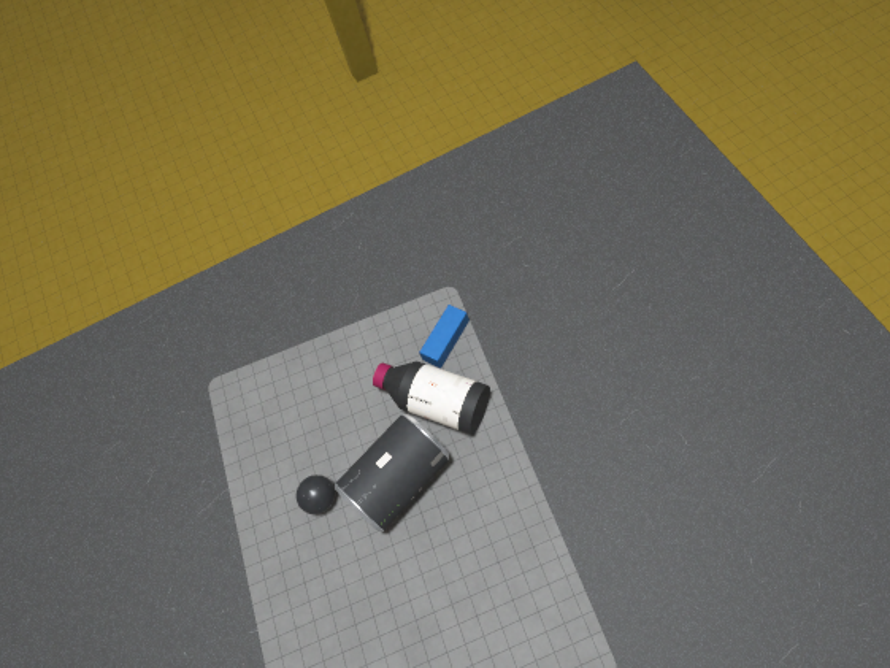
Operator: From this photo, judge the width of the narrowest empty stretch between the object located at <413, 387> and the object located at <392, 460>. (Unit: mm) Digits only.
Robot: 8
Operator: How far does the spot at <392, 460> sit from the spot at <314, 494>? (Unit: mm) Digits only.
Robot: 101
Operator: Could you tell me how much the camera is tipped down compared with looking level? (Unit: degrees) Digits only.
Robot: 63
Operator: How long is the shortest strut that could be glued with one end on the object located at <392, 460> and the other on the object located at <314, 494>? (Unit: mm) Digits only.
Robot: 9
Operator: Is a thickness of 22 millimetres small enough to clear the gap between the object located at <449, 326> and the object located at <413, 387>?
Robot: nope
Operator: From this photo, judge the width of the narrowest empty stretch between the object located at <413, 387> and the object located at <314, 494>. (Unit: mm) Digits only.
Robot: 110
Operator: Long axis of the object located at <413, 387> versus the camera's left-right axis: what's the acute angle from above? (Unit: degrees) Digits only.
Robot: 23
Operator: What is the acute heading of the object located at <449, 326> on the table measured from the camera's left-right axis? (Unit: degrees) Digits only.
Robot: 60
